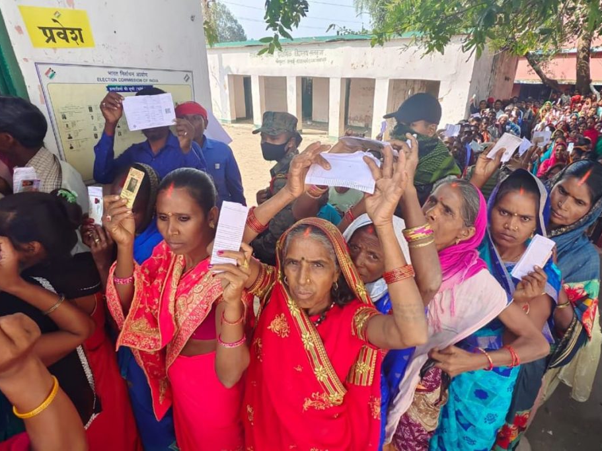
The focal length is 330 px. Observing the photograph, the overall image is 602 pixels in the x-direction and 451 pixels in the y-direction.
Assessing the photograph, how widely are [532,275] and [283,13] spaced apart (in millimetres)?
2379

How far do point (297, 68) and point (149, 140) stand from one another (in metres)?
13.5

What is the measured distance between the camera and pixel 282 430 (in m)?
1.65

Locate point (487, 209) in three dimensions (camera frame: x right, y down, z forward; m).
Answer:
(1.28, -0.11, 2.24)

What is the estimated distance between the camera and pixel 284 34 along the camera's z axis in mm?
2484

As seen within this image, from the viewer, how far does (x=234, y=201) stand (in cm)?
393

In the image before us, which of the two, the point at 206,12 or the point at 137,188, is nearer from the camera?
the point at 137,188

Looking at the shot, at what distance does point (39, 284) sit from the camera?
1.55 meters

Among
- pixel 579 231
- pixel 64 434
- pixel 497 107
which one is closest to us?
pixel 64 434

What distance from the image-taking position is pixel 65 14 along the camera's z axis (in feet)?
7.63

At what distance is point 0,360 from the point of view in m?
0.92

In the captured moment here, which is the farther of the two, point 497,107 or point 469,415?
point 497,107

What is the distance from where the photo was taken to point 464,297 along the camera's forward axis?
5.71ft

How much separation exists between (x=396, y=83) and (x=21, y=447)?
15812mm

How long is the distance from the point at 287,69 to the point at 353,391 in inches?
622

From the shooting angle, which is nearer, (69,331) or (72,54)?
(69,331)

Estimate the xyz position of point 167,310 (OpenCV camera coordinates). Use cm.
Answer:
(-72, 46, 181)

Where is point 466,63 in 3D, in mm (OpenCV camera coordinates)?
(5243, -5112, 10322)

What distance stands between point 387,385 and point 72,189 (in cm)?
244

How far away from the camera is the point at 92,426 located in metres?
1.77

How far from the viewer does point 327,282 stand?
5.13ft

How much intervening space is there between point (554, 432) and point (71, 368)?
11.7 feet

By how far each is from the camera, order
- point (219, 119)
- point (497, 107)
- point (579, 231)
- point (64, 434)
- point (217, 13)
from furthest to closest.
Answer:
1. point (217, 13)
2. point (219, 119)
3. point (497, 107)
4. point (579, 231)
5. point (64, 434)
